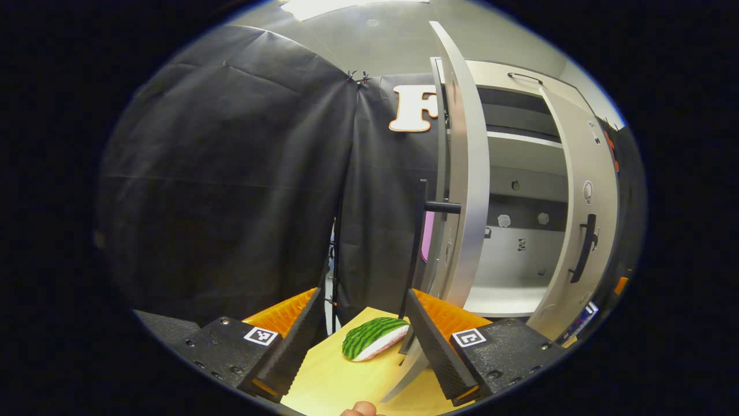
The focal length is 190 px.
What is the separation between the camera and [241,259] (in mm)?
374

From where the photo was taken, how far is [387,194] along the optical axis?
0.719m

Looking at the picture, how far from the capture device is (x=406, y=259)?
0.679 m

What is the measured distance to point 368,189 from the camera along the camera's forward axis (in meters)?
0.749

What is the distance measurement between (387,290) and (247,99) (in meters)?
0.904

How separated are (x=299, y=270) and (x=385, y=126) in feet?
2.417

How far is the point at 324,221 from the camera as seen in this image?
647 mm

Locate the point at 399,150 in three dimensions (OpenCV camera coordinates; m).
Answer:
(0.122, -0.278, 0.704)

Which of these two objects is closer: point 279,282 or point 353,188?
point 279,282

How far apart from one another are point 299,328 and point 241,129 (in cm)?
48.5

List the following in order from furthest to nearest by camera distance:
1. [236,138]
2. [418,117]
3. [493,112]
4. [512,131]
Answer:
[418,117] → [512,131] → [493,112] → [236,138]

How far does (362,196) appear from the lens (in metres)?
0.743

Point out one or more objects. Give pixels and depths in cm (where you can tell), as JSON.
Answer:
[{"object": "watermelon-patterned coaster", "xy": [372, 345], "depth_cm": 40.7}, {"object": "yellow table", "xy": [340, 381]}]

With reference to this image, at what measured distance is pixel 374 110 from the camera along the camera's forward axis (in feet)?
2.523

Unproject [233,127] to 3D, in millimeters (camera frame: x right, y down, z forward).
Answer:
(-328, -228, 313)

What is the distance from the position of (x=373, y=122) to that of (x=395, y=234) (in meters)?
0.581

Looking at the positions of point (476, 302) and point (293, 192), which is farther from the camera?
point (293, 192)

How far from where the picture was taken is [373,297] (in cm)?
73.5
